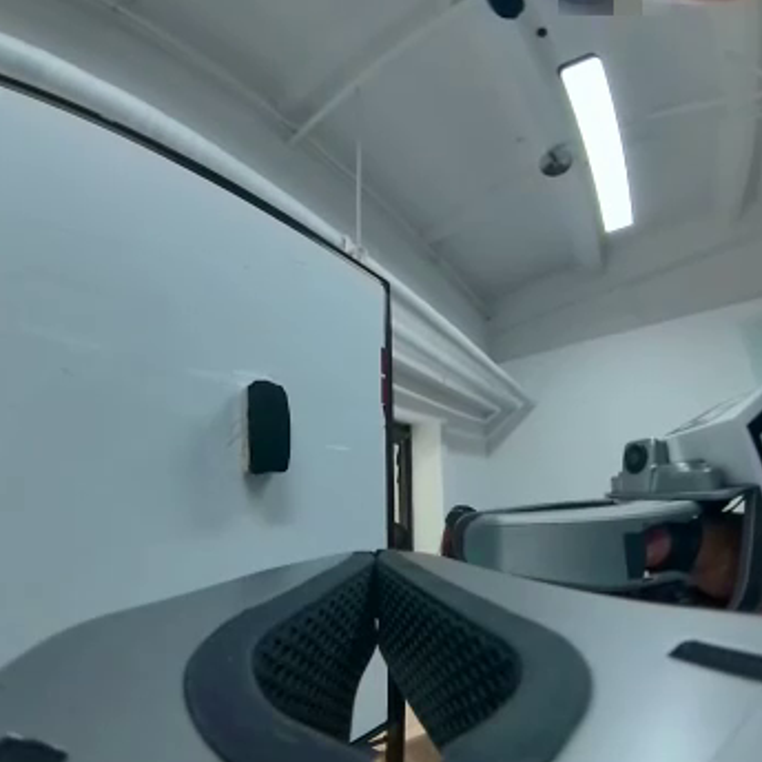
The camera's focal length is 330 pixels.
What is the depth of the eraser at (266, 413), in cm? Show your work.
Real size ≈ 11.6 cm
Endpoints: (266, 382), (266, 472)
Size in pixels = 472 − 382 = 90 px
Distance from the camera = focal length × real size ÷ size in pixels = 330 × 11.6 ÷ 90 = 42.5 cm
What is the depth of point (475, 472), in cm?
291.9
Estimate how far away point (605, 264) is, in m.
2.88
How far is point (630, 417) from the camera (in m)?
2.47
